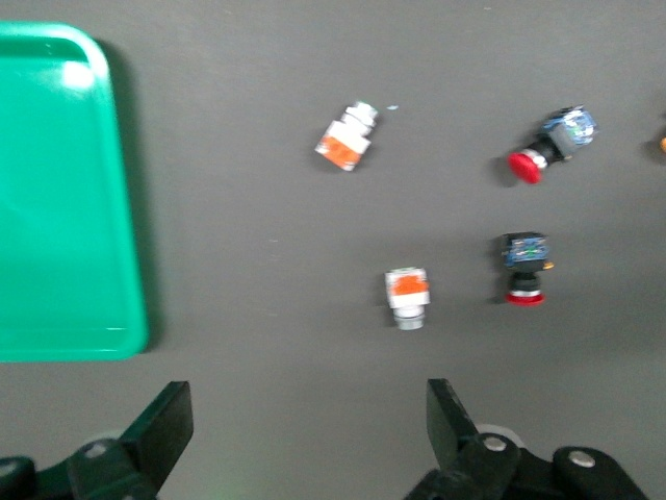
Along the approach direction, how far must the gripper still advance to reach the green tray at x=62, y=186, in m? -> 0.258m.
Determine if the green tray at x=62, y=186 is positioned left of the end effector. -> Yes.
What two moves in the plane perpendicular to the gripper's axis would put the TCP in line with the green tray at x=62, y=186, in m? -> 0.272m left / 0.110m up.
